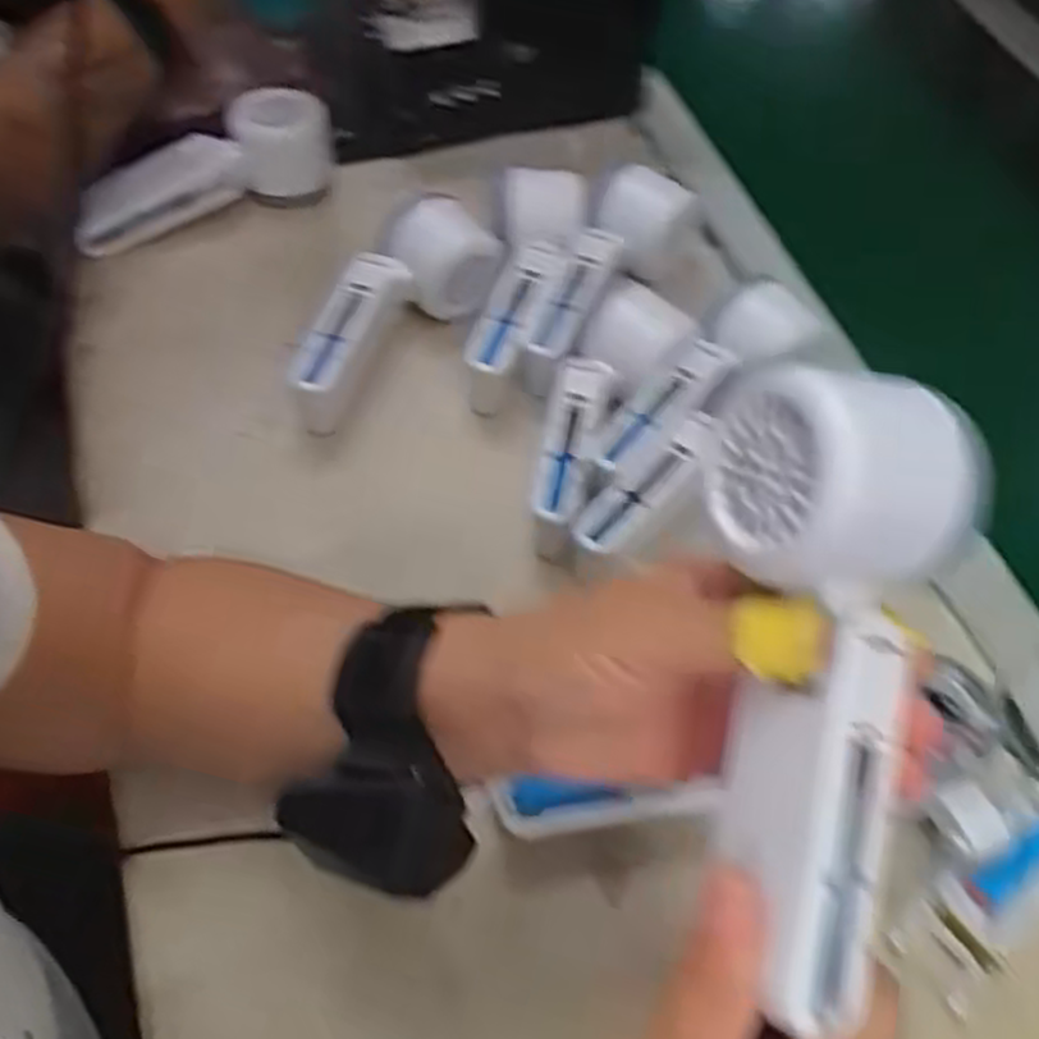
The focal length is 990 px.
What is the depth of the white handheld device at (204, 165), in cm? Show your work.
Edges: (83, 200), (331, 131)
Real span ≈ 16.2 cm
Span in the image = √((331 − 83)² + (200 − 131)²) = 257 px
Depth = focal length × real span / span in the image = 990 × 16.2 / 257 = 62.4 cm
